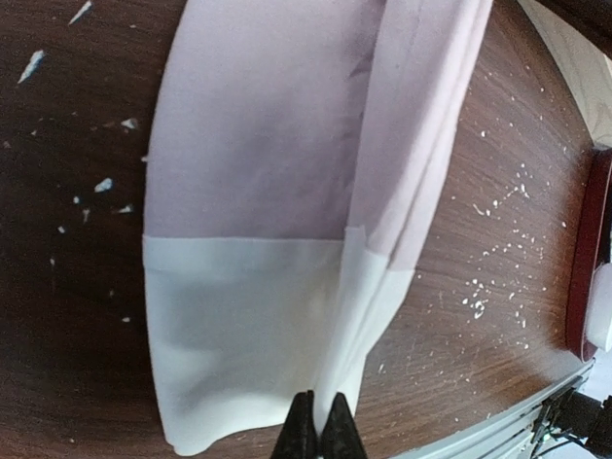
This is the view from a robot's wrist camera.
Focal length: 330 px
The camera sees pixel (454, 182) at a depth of 15.1 centimeters.
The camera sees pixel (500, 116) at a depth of 16.7 centimeters.
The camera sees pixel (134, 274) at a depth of 9.1 centimeters.
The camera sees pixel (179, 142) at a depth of 9.1 centimeters.
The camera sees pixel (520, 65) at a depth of 17.7 centimeters.
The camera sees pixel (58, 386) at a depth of 8.0 centimeters.
